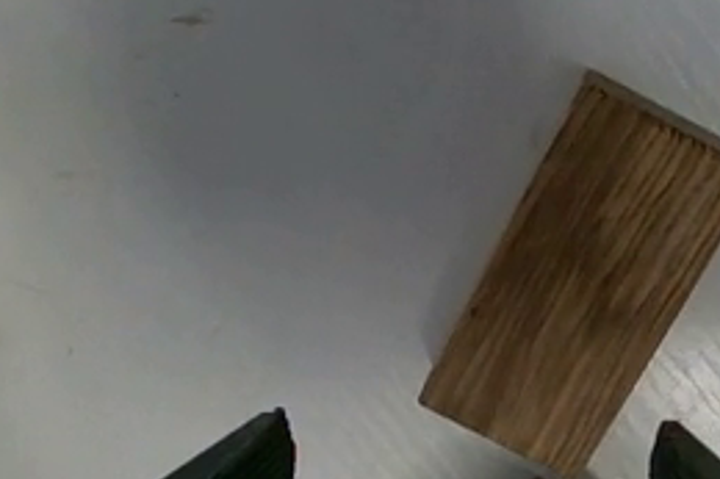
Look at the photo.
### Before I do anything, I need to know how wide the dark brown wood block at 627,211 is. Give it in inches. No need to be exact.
roughly 1 inch

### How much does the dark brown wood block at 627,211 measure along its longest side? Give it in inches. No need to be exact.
roughly 2 inches

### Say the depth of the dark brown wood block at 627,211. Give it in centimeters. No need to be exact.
roughly 16 centimeters

